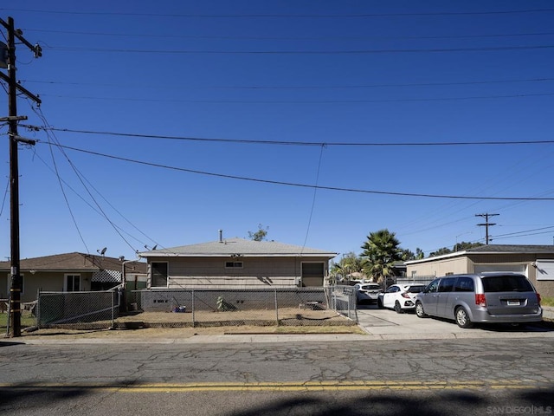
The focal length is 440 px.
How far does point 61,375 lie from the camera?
25.4 feet

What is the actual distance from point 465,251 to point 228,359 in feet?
69.1

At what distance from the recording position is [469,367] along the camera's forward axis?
784 cm

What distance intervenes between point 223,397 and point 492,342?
7.88 metres

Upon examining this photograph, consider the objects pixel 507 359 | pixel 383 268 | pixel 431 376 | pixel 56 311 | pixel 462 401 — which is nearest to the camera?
pixel 462 401

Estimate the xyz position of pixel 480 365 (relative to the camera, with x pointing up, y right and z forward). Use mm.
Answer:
(-2884, 3742, 8047)

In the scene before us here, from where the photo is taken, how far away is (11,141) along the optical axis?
48.4 ft

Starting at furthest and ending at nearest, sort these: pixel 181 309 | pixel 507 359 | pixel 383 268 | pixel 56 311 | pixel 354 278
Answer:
pixel 354 278
pixel 383 268
pixel 181 309
pixel 56 311
pixel 507 359

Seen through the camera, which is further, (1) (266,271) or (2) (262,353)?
(1) (266,271)

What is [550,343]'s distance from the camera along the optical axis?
1069 cm

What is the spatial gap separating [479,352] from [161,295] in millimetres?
16319

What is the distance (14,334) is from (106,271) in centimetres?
1820

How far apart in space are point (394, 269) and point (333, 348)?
34986 millimetres

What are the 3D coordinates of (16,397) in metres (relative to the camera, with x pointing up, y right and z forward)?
(-2.73, -3.77, 6.33)

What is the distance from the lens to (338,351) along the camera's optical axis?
32.9 feet

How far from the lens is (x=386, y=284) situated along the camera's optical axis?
121 feet

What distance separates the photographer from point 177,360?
9109 mm

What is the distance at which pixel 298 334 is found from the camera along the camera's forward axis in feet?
43.5

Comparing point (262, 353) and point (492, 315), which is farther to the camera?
point (492, 315)

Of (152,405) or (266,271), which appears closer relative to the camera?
(152,405)

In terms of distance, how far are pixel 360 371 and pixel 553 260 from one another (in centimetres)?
2369

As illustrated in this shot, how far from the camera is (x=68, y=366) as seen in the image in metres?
8.68

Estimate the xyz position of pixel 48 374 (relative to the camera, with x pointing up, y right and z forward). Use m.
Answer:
(-2.98, -4.08, 7.84)
